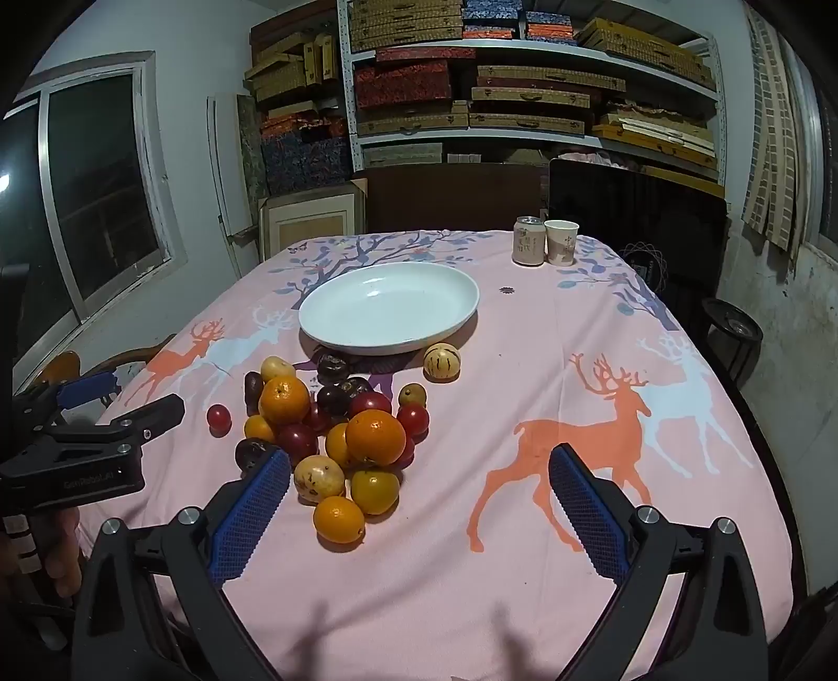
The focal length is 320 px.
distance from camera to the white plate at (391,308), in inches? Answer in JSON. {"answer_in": 18.8}
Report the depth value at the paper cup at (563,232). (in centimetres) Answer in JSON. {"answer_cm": 54.8}
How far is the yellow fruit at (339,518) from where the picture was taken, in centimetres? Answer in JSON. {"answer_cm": 19.7}
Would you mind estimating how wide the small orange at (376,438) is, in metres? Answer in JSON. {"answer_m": 0.045}
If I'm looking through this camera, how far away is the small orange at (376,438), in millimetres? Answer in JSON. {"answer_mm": 221}
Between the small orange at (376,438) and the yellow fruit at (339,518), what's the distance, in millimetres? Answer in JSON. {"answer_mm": 64}
